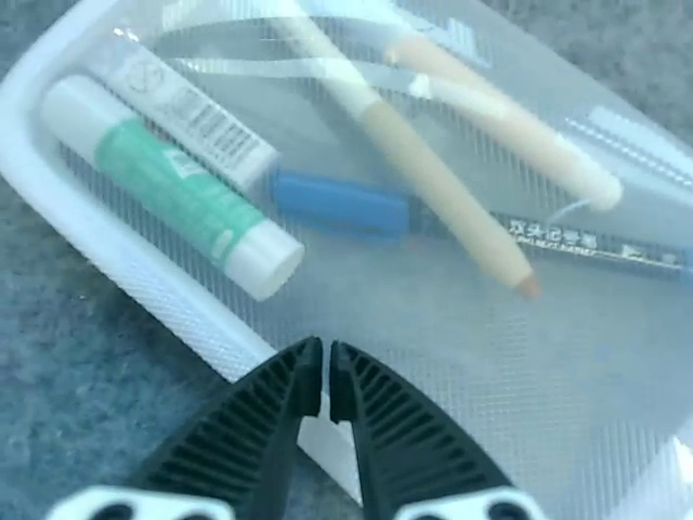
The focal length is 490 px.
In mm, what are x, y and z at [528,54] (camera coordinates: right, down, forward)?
(54, -66, 157)

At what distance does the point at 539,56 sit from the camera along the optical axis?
157mm

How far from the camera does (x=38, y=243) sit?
14.1 centimetres

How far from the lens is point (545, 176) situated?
5.87 inches

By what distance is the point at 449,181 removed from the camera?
5.85 inches

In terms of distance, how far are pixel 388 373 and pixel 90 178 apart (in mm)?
108

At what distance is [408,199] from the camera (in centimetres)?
14.7

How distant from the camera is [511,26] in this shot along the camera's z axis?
0.16 meters

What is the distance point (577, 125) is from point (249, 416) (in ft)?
0.42

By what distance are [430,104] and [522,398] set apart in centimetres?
9.2

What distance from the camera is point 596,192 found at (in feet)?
0.48

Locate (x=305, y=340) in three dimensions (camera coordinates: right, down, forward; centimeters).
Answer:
(-1.4, 2.0, 12.3)

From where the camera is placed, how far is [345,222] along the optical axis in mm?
146

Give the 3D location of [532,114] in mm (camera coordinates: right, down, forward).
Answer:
(54, -46, 153)

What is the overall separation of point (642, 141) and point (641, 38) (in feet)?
0.11

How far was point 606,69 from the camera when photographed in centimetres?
15.4

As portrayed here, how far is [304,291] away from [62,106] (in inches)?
3.71

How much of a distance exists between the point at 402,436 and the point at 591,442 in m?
0.07
